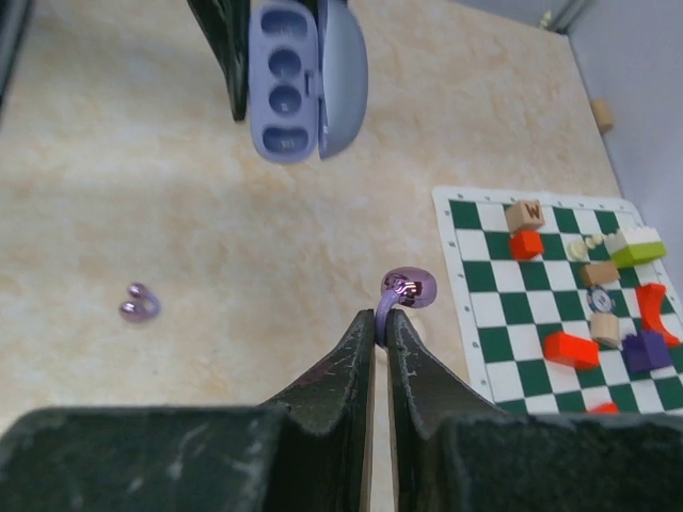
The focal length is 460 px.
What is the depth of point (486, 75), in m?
0.643
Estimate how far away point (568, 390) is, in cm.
48.1
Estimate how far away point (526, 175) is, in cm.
59.2
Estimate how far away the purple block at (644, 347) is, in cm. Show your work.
Real size: about 4.2 cm
Opposite edges: (640, 332), (650, 370)
Apparent size = sqrt((650 - 640)^2 + (370 - 332)^2) = 39 px
Depth = focal length * real size / apparent size = 460 * 4.2 / 39 = 49.5 cm
